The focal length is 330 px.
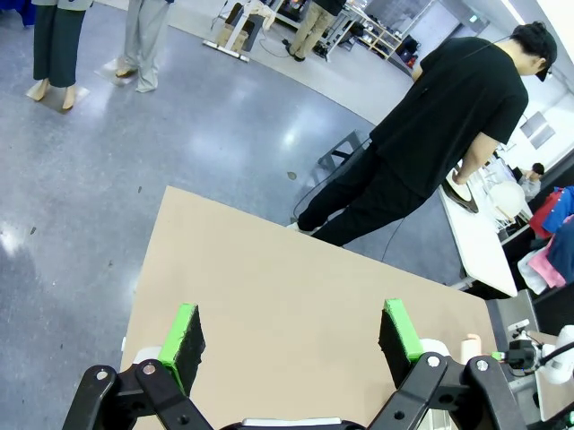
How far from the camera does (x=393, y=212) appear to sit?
1186 millimetres

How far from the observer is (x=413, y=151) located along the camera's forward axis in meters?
1.026

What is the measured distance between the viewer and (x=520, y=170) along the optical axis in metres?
3.604

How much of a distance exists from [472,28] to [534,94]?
1659mm

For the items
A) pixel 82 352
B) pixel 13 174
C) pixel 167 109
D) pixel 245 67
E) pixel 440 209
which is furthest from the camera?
pixel 440 209

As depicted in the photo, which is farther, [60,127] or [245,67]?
[245,67]

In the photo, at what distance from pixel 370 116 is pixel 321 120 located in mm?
1034

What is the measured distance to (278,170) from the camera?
2137 millimetres

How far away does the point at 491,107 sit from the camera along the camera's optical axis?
2.659ft

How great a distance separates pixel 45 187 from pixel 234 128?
129.4 cm

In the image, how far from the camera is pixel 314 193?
2.189 m

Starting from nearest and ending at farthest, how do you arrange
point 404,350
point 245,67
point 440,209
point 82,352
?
1. point 404,350
2. point 82,352
3. point 245,67
4. point 440,209

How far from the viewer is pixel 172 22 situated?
2.578 metres

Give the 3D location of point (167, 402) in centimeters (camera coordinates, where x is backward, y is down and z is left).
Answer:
(-8.1, 5.3, 3.5)

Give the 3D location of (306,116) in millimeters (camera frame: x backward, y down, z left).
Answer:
(-2769, -912, -177)

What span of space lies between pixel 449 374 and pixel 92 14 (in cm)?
324.2

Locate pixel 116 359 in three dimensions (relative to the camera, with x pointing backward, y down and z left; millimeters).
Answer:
(-1031, 525, 640)

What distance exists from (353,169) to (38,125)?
1.651 m

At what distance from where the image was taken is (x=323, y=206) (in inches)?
59.56

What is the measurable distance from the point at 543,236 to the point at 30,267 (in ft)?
11.232

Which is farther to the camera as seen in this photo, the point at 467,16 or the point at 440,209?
the point at 467,16

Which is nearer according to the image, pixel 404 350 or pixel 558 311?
pixel 404 350

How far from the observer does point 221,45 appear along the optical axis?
2698 millimetres
